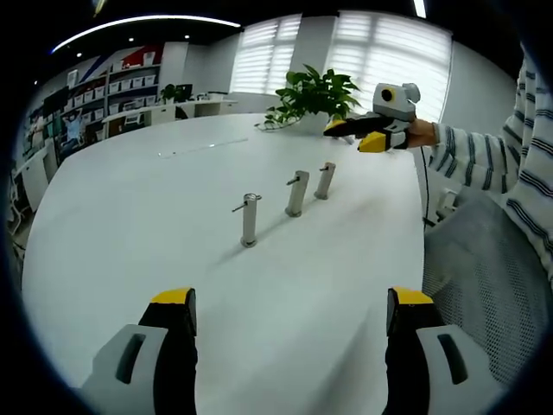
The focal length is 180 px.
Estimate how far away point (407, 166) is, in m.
0.797
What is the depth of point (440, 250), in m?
0.245
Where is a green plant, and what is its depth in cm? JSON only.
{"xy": [312, 92], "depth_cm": 70.3}
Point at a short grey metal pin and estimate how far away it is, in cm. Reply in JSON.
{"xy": [300, 181], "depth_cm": 23.7}
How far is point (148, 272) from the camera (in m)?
0.143
